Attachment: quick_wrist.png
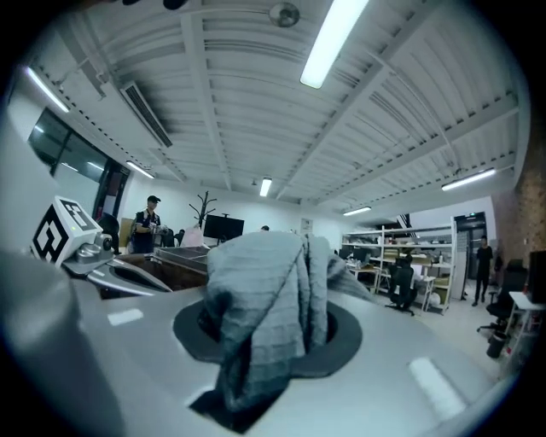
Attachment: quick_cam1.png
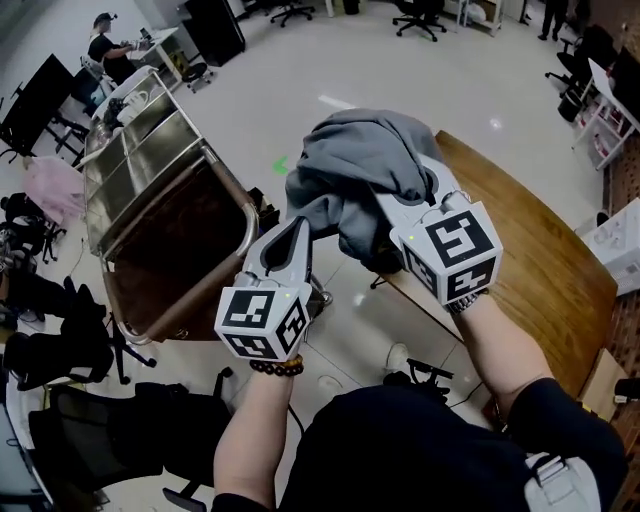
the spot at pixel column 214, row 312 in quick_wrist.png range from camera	6 centimetres
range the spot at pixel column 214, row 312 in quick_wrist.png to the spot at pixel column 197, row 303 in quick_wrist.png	1 centimetre
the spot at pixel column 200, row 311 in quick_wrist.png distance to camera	6 centimetres
